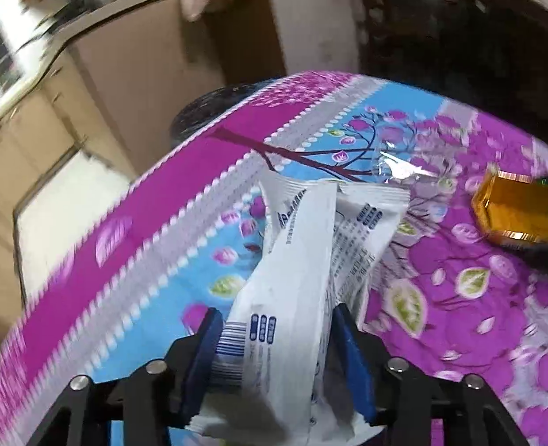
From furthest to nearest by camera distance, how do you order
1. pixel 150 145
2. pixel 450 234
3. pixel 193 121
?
1. pixel 150 145
2. pixel 193 121
3. pixel 450 234

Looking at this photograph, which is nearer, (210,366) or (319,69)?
(210,366)

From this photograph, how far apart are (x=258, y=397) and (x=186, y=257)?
0.10 metres

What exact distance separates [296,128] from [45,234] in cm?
165.3

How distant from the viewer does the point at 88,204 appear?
1.21m

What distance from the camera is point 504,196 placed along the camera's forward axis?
5.07 inches

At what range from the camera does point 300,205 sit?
4.81 inches

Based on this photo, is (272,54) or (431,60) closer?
(272,54)

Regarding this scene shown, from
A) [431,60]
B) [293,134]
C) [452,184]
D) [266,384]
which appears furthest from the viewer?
[431,60]

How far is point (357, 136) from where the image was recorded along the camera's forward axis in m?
0.21

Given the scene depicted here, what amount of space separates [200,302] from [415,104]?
0.28 m

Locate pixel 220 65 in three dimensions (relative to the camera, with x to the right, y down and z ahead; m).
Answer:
(-0.222, -0.669, 0.993)

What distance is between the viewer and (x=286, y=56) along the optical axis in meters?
0.88

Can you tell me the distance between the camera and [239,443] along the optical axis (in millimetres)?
91

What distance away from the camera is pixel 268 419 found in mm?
81

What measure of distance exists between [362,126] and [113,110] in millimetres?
870

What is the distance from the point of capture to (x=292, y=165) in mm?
201

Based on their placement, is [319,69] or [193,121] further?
[319,69]

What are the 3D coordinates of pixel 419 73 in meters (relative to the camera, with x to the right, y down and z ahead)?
(0.791, -0.851, 1.186)

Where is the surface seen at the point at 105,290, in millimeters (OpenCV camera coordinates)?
(-118, 44, 160)

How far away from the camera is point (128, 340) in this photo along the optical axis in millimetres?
133

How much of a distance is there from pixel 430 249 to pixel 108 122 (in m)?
0.97
